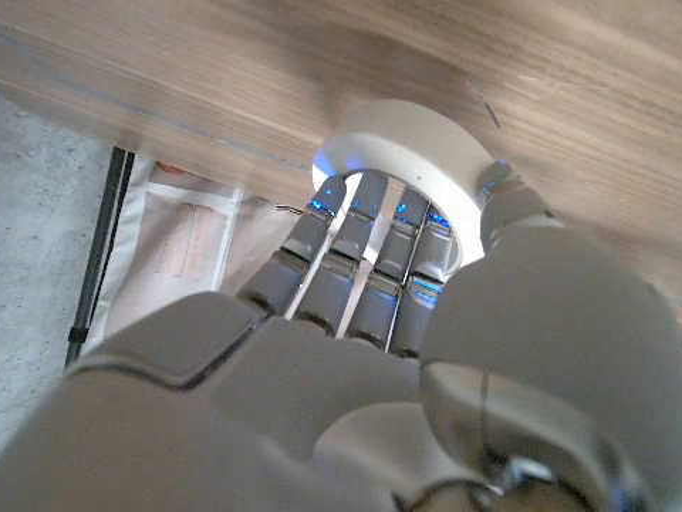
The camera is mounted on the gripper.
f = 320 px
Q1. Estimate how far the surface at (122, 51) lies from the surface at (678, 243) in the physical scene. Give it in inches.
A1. About 17.2 inches, straight-line.

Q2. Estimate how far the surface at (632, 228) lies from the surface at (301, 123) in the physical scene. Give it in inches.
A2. About 10.6 inches, straight-line.

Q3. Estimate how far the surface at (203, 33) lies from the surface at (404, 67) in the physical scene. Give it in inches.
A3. About 4.6 inches, straight-line.

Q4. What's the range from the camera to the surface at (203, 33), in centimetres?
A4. 19.1 centimetres.

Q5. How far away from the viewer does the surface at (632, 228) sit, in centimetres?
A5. Depth: 22.2 centimetres.

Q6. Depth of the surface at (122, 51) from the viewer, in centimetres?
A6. I'd estimate 25.1 centimetres.

